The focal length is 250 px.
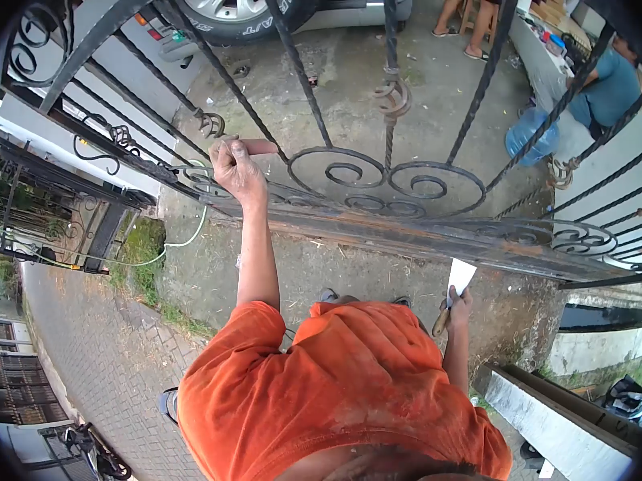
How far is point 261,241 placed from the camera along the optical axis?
0.396 meters

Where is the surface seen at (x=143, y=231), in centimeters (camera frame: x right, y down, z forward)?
(-186.4, -9.3, 209.7)

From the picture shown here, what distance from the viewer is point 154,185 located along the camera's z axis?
5.999 feet

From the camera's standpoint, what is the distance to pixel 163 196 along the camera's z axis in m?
1.830

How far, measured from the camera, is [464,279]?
0.550m

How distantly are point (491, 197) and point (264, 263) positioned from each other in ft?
4.475

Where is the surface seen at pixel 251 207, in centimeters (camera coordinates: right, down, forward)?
(-10.7, -5.0, 36.6)

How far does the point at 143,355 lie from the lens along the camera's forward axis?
5.873 ft

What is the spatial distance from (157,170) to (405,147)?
49.95 inches

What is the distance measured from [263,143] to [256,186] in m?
0.068

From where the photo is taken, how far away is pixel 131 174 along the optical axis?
206.5 cm

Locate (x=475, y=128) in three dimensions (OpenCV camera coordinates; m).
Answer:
(0.973, -0.708, 1.215)

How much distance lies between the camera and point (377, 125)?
4.463ft

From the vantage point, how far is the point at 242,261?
40.1 centimetres

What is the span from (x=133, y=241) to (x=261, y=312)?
268.3 centimetres

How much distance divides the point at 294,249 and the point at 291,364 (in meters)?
1.300

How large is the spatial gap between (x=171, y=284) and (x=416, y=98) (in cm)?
235.9

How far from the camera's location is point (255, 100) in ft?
5.255
